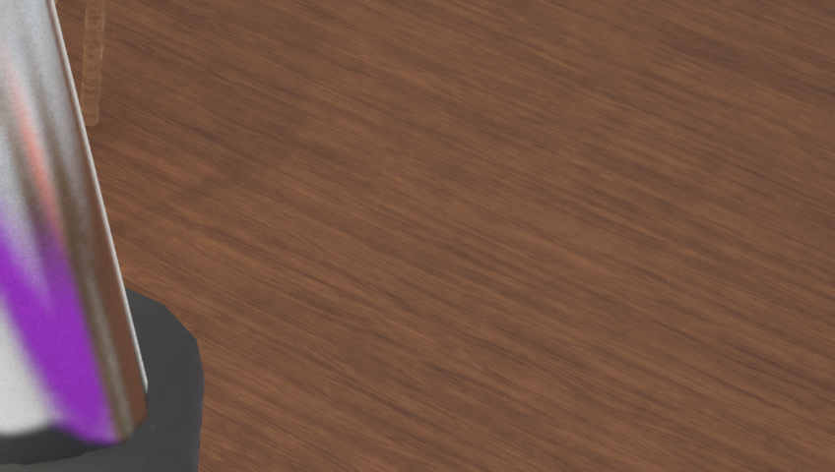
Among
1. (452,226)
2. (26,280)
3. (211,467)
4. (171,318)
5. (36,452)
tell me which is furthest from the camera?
(452,226)

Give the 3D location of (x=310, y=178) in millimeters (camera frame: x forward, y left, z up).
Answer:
(2320, 167, 90)

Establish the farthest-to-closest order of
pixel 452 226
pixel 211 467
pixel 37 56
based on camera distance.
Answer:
pixel 452 226 > pixel 211 467 > pixel 37 56

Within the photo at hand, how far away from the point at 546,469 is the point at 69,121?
161.7cm

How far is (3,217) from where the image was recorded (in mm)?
378

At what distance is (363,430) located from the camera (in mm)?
1939

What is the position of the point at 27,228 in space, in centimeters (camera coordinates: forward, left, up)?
(38.5, 10.1, 0.2)

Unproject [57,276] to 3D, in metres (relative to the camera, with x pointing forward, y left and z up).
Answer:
(0.400, 0.097, -0.011)

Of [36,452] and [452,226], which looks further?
[452,226]

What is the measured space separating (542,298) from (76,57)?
0.877 meters

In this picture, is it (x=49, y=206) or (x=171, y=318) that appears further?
(x=171, y=318)

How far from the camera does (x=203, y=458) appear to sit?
1852 mm

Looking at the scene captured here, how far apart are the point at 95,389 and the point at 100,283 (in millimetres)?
34

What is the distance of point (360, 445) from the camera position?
1918 mm

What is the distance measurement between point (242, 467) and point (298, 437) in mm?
91

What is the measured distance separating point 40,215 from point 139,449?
0.099m

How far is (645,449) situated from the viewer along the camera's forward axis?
6.591 ft

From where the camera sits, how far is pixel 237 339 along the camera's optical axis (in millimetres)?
2022

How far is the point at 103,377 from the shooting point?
0.431 meters

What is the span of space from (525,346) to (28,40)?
178.8 centimetres

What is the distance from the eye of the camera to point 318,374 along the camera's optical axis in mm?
2001

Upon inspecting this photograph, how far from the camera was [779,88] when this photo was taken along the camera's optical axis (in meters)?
2.794
